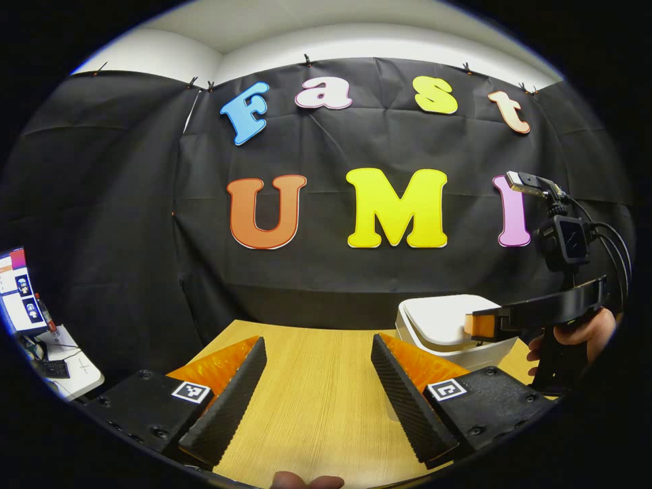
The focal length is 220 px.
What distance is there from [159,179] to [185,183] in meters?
0.111

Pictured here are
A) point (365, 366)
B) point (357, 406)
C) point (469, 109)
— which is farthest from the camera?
point (469, 109)

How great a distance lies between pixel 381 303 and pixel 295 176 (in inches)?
21.63

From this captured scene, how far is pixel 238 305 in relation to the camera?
2.388 feet

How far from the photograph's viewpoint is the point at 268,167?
2.239 feet

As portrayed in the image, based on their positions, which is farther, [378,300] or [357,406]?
[378,300]

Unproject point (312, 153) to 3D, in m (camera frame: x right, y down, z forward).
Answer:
(-0.043, -0.347, 0.668)

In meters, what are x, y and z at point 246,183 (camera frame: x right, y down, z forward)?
(-0.272, -0.237, 0.681)

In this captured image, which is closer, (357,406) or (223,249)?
(357,406)

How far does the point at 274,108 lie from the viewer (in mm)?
660

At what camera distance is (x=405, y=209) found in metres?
0.651

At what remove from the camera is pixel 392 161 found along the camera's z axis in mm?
642

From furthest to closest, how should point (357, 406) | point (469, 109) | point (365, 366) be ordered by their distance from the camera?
point (469, 109)
point (365, 366)
point (357, 406)

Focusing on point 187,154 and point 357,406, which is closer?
point 357,406

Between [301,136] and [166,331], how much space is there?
92.6 centimetres

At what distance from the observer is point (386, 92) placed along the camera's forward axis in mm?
614

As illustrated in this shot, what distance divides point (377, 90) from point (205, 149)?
2.315ft

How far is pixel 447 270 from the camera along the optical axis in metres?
0.652

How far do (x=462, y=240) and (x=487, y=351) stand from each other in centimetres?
52.0

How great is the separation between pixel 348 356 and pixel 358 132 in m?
0.793

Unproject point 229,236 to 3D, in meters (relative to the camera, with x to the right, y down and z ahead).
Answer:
(-0.333, -0.034, 0.694)

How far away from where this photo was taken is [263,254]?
0.695 metres

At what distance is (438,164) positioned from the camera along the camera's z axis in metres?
0.623
